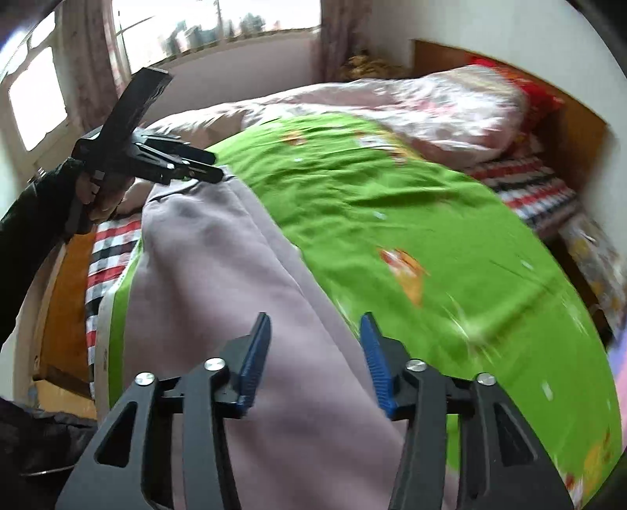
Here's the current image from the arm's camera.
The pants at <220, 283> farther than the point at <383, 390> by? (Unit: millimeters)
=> 119 mm
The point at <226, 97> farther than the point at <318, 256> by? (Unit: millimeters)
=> 1284 mm
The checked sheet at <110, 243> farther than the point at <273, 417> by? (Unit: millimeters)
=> 375 mm
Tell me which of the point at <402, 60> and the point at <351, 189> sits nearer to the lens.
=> the point at <351, 189>
